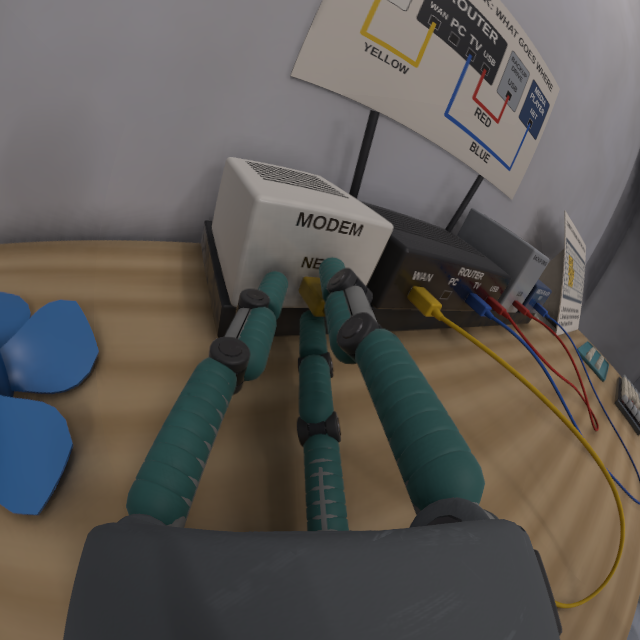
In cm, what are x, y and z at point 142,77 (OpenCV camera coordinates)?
(-16.3, -22.2, 16.1)

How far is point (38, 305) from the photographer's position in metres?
0.145

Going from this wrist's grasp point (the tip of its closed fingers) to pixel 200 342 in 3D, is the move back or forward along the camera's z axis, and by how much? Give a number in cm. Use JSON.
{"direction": "forward", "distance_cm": 2.0}

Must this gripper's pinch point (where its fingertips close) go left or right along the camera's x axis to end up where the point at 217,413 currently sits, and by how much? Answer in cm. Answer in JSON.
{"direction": "left", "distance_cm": 2.2}

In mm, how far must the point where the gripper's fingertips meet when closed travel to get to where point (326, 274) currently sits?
26

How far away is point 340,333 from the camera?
0.098m

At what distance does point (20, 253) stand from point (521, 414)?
54.7 centimetres

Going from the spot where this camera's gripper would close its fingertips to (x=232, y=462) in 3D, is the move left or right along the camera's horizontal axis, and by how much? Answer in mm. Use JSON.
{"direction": "left", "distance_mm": 36}

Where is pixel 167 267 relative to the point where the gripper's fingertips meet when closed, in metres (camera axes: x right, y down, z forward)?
(-0.133, -0.037, 0.073)

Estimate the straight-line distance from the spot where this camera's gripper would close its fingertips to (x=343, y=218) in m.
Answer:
0.055

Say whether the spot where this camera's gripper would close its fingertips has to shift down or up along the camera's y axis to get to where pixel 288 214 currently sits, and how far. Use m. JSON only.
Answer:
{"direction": "up", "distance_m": 0.047}

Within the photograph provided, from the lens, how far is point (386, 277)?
0.226 meters

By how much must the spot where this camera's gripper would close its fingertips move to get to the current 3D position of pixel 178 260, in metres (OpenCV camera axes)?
(-0.130, -0.047, 0.088)

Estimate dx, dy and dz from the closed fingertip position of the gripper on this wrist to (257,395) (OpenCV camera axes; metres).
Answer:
(-0.030, 0.058, 0.003)

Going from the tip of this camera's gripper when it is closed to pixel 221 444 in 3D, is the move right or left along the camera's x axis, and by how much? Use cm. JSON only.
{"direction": "left", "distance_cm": 4.3}

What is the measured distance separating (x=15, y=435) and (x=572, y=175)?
1.053 m

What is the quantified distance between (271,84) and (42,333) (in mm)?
289

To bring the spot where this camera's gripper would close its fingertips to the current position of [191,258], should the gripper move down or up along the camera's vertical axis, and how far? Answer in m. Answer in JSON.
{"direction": "up", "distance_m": 0.050}

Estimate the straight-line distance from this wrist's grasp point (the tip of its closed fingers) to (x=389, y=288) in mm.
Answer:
91

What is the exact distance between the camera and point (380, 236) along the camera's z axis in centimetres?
18.7
